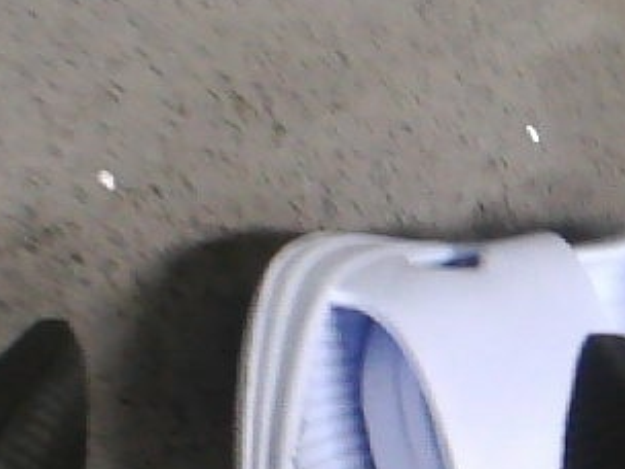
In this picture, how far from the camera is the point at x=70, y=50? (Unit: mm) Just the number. 260
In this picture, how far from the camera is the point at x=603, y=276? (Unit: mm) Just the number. 323
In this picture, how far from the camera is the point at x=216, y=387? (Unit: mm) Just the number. 266
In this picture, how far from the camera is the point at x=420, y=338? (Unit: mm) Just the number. 247
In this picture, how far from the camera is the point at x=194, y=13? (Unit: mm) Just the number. 293
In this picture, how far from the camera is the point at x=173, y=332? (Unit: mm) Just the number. 261
